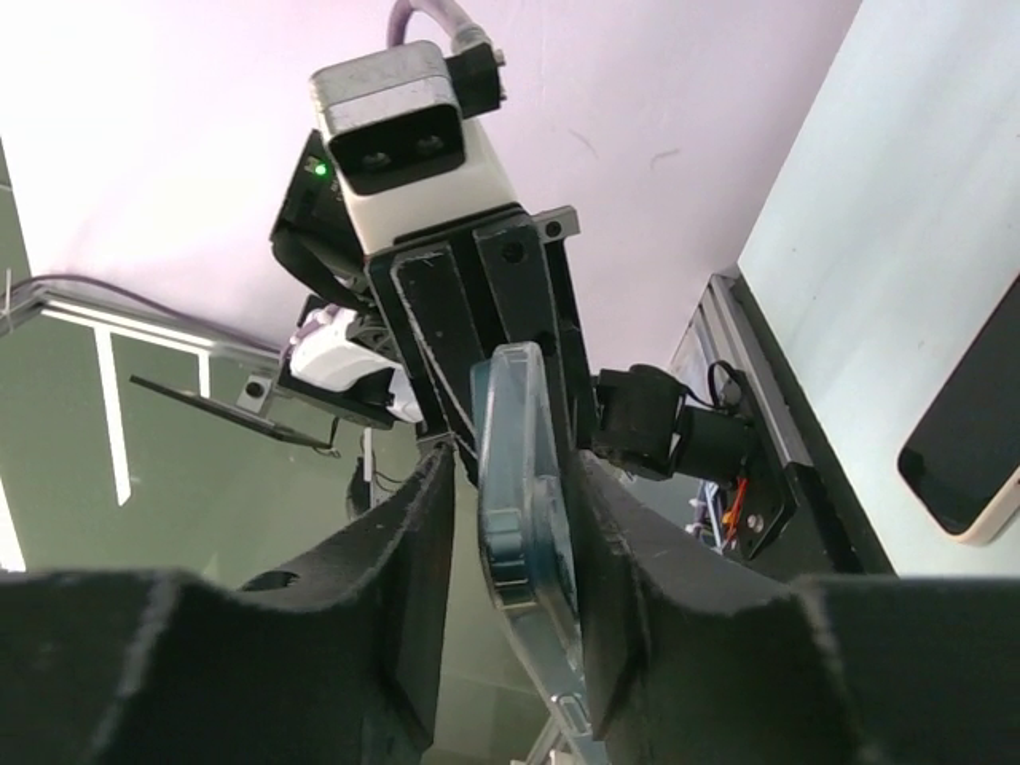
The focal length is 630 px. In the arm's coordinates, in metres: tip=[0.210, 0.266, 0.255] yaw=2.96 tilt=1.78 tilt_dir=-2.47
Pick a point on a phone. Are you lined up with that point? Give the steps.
Phone: at (961, 453)
Going straight down, the gripper lands: right of the image
Error right in the image ≈ 0.030 m (measured in the arm's xy plane; from this camera angle, the point appears left of the landing spot)
Error up in the image ≈ 0.156 m
Image right, in the arm's axes = (cos(yaw), sin(yaw)) = (cos(2.96), sin(2.96)) = (-0.984, 0.181)
Image up, in the arm's axes = (-sin(yaw), cos(yaw)) = (-0.181, -0.984)
Move = error right · image right + error up · image up = 0.030 · (-0.984, 0.181) + 0.156 · (-0.181, -0.984) = (-0.058, -0.148) m
Target = tip + move = (0.210, 0.266) + (-0.058, -0.148) = (0.152, 0.118) m
Length of the move = √((-0.058)² + (-0.148)²) = 0.159 m
Lined up (within 0.02 m)? 0.159 ≥ 0.02, so no
